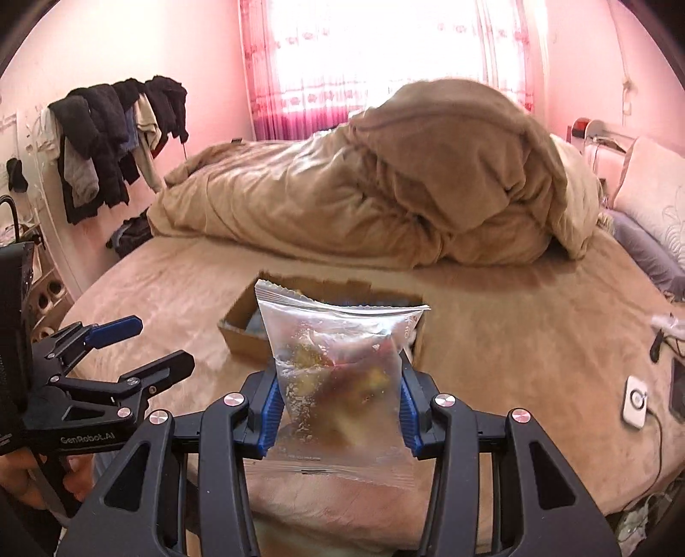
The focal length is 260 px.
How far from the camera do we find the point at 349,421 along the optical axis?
0.10 metres

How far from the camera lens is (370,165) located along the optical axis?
0.51m

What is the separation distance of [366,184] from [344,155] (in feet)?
0.26

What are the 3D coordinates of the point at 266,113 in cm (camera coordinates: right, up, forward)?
(-81.6, 193.0, 251.6)

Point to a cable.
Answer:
(660, 446)

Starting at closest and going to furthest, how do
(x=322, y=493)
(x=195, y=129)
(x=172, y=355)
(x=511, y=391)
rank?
(x=172, y=355)
(x=322, y=493)
(x=511, y=391)
(x=195, y=129)

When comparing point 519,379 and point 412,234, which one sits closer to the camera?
point 519,379

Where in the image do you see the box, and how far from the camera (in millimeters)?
(239, 336), 312 millimeters

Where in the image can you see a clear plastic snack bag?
(342,369)

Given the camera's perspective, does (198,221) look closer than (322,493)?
No

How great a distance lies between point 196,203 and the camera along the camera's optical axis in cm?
66.7

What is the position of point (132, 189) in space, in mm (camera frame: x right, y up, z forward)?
(-1511, 680, 1425)

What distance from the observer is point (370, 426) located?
9.7 cm

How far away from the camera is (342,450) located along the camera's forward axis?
9.8cm

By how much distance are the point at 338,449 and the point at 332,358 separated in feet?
0.15

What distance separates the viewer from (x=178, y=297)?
18.96 inches

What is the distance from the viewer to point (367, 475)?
0.318ft

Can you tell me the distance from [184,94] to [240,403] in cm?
222.3

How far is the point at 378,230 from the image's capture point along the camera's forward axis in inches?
20.20

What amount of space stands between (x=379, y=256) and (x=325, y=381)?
1.491 ft
